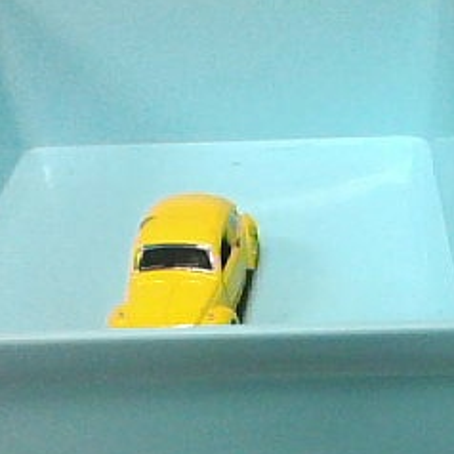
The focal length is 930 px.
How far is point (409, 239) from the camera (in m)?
0.43
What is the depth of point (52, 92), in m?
0.50
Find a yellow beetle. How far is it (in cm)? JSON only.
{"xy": [195, 247], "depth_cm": 35.7}
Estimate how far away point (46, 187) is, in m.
0.48
